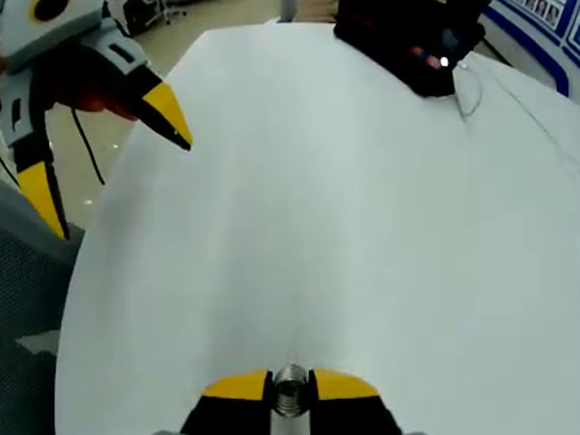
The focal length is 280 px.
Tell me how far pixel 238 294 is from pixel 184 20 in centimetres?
363.1

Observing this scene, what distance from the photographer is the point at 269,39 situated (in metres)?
0.40

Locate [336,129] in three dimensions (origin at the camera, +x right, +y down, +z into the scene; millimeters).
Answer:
(48, -93, 274)

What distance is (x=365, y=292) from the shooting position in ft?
0.62

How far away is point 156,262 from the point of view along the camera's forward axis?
8.17 inches

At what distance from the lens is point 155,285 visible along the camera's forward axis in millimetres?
198

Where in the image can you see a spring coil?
(288,394)

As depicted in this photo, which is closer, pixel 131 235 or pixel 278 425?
pixel 278 425

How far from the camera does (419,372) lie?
6.19 inches

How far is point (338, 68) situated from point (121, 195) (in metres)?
0.32

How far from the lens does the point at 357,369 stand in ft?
0.53

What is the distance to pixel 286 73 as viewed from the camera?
33.5cm

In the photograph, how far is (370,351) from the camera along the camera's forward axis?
0.552ft

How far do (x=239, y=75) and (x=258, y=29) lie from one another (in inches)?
7.47

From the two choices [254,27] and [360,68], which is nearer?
[360,68]

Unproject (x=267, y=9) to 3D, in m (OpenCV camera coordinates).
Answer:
(-0.247, -2.355, 2.417)

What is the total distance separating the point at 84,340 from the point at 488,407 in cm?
34.7

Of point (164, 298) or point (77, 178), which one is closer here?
point (164, 298)
